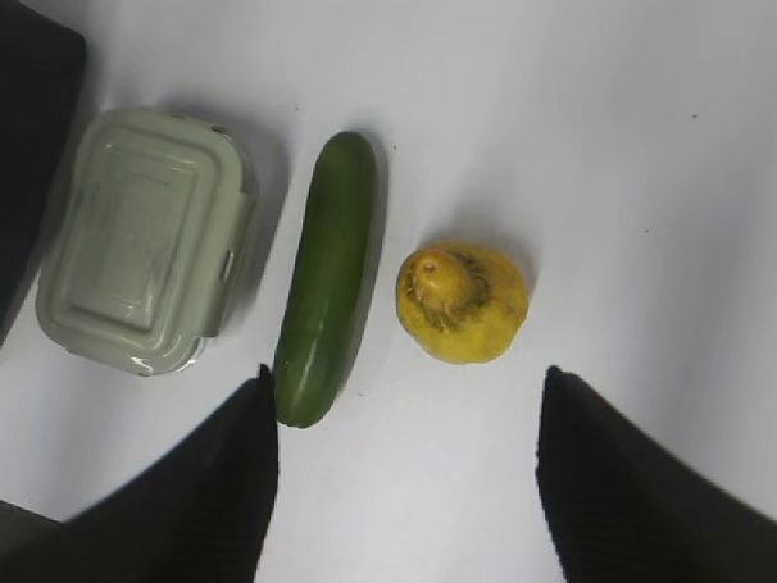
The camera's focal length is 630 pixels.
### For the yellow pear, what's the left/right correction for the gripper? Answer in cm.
2.9 to the right

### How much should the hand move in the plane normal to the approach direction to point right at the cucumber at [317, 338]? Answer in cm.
4.8 to the left, 10.4 down

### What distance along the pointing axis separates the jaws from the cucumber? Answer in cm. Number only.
21.5

